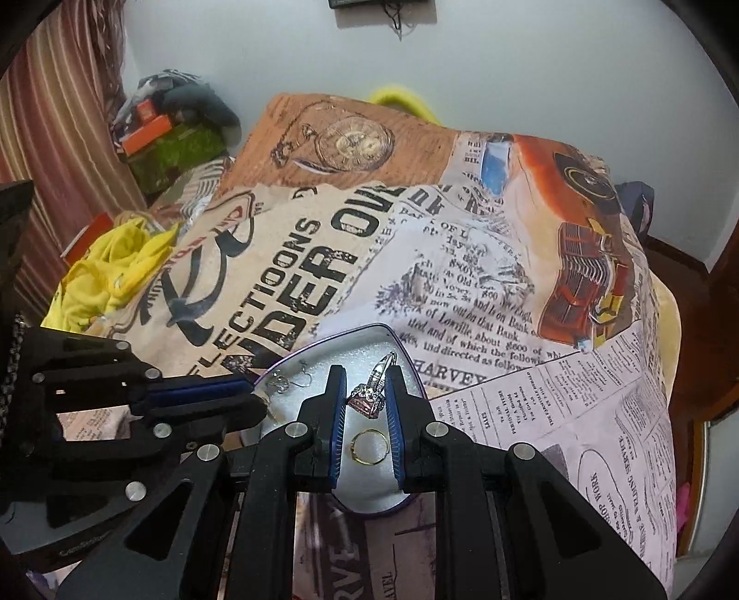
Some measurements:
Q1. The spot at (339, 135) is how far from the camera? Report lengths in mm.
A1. Roughly 425 millimetres.

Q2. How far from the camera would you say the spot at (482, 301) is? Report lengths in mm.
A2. I'd say 189 millimetres.

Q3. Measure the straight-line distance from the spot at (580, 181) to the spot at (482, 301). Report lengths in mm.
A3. Straight line: 407 millimetres.

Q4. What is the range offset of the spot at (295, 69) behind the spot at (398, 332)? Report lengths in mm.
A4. Roughly 799 millimetres farther from the camera.

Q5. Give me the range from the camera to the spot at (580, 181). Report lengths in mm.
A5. The depth is 355 millimetres.

